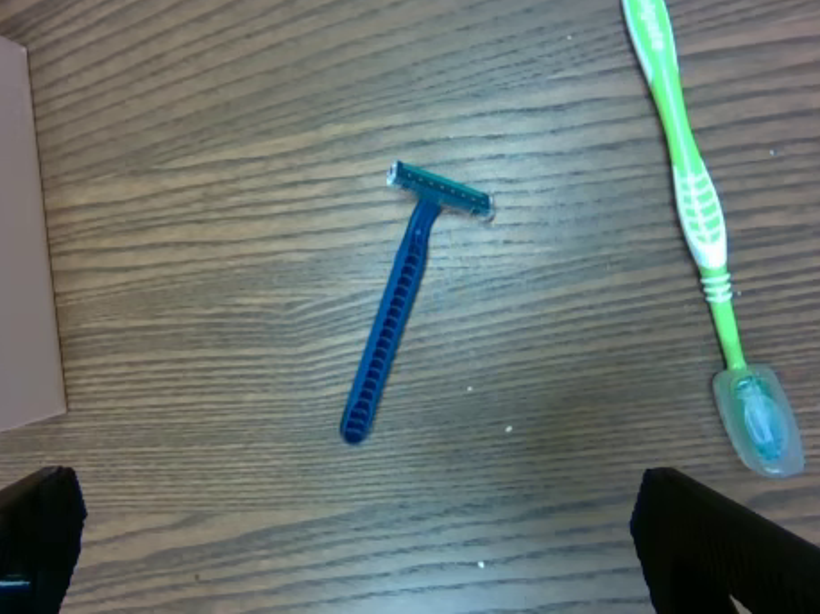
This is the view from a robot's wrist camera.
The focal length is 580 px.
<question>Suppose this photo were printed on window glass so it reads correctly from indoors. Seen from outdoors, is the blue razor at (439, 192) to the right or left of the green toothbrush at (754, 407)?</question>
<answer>right</answer>
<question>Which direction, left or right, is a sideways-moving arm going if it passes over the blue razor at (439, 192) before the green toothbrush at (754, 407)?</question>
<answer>right</answer>
